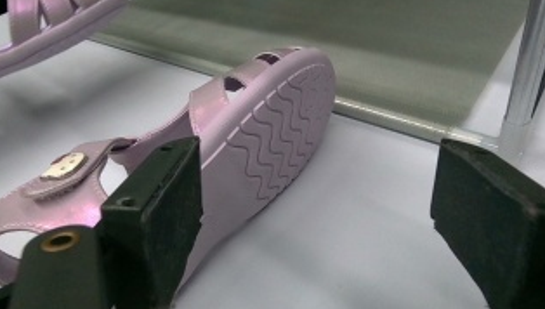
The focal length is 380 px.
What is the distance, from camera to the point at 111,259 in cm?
6.9

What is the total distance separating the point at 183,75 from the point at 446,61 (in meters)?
0.200

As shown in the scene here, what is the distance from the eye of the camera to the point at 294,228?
7.17 inches

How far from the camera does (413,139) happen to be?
0.206 metres

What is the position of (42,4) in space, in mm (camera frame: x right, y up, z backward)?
(-149, 98, -241)

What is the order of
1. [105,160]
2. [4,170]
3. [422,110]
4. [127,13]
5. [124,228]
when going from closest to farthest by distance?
[124,228] → [105,160] → [422,110] → [4,170] → [127,13]

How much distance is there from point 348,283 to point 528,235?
0.329ft

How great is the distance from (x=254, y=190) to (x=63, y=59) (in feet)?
1.045

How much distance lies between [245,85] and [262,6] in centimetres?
25.4

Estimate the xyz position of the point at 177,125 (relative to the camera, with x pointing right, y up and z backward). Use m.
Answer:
(-0.045, 0.014, -0.181)

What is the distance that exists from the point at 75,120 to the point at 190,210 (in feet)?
0.806

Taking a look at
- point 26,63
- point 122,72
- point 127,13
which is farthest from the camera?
point 127,13

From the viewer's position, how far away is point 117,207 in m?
0.068

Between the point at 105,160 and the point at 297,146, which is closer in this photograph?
the point at 105,160

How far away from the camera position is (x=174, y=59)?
0.322 metres

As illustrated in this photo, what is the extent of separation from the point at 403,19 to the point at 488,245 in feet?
0.864

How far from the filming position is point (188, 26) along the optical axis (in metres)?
0.373

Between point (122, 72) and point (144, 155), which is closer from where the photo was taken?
point (144, 155)

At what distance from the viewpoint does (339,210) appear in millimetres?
184

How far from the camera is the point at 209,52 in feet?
1.062

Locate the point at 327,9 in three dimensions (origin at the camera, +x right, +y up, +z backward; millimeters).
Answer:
(50, 133, -338)

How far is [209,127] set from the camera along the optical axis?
141mm

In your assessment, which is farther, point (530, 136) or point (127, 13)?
point (127, 13)
